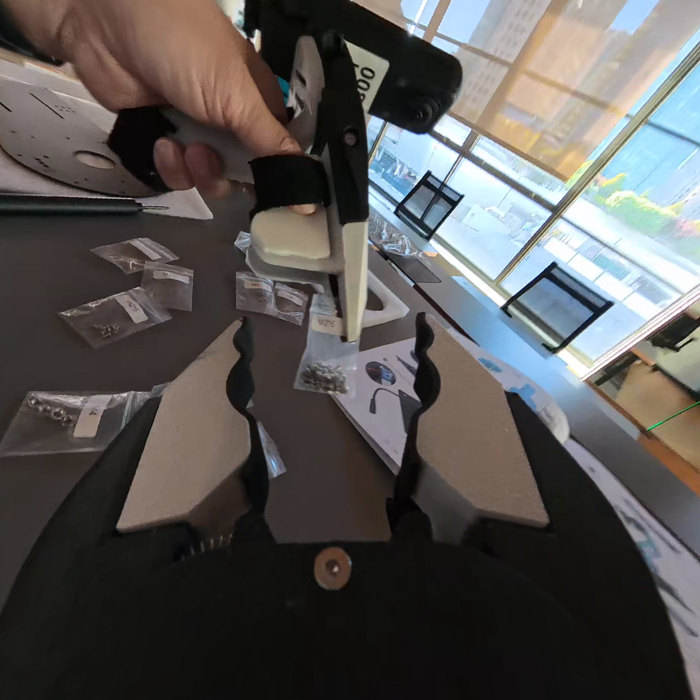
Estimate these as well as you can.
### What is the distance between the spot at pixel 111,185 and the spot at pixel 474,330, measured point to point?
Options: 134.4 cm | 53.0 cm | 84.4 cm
53.0 cm

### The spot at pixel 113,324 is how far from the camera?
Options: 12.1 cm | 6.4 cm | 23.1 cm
23.1 cm

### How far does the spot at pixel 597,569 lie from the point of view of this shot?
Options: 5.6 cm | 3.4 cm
5.6 cm

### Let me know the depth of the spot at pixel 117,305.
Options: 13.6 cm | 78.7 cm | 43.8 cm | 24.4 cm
24.4 cm

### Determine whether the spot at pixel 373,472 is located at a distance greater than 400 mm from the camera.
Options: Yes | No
No

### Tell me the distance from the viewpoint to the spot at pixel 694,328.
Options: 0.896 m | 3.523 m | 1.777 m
3.523 m

